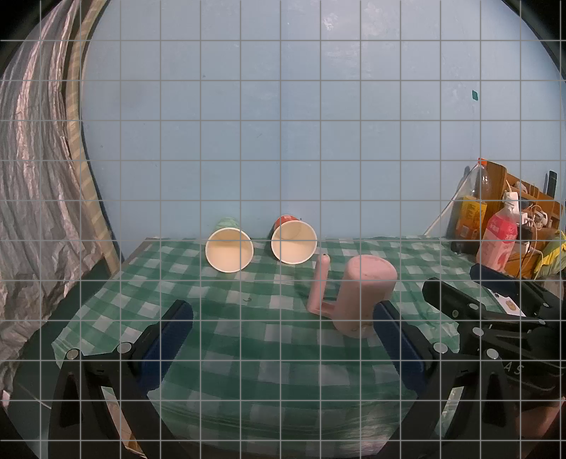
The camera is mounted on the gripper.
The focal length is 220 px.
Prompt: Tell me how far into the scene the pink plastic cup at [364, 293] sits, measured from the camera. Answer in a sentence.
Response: The pink plastic cup at [364, 293] has a depth from the camera of 0.231m.

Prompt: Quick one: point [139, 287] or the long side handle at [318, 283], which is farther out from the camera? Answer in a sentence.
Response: Checking the long side handle at [318, 283] against point [139, 287], the farther from the camera turns out to be point [139, 287].

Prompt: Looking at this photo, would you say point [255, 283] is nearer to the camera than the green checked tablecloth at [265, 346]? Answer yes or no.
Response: no

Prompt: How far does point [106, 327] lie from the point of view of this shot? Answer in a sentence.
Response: From where the picture was taken, point [106, 327] is about 0.237m away.

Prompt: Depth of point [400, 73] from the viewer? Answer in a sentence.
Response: The depth of point [400, 73] is 0.342m.

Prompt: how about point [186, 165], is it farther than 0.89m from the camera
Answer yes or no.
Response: no

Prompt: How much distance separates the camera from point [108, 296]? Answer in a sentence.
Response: The range from the camera to point [108, 296] is 0.298m.

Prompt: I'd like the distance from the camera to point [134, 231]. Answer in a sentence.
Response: Relative to the camera, point [134, 231] sits at a depth of 0.506m.

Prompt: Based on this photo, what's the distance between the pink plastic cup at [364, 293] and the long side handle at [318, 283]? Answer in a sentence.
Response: The 3D distance between the pink plastic cup at [364, 293] and the long side handle at [318, 283] comes to 0.070m.

